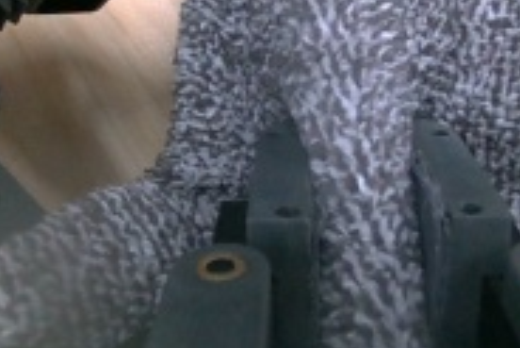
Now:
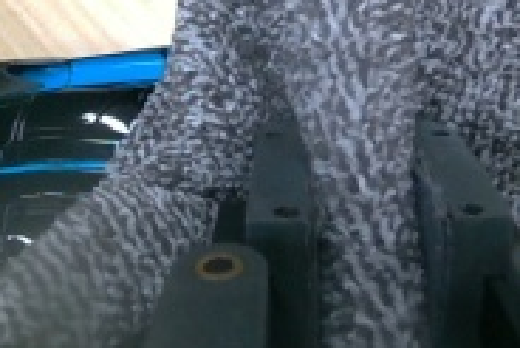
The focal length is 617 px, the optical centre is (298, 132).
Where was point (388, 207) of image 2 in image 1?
moved
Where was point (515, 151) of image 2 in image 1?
moved
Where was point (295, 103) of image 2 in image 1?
moved
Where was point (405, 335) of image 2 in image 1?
moved
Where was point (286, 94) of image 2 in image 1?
moved
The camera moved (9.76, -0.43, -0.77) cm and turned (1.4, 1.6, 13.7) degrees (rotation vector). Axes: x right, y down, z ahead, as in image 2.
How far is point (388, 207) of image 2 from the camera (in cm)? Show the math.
Match in image 1: it moved, so can't triangulate
Depth by eye ~ 8.0 cm
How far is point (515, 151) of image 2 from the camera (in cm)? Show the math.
Match in image 1: it moved, so can't triangulate
Depth by eye ~ 10.1 cm
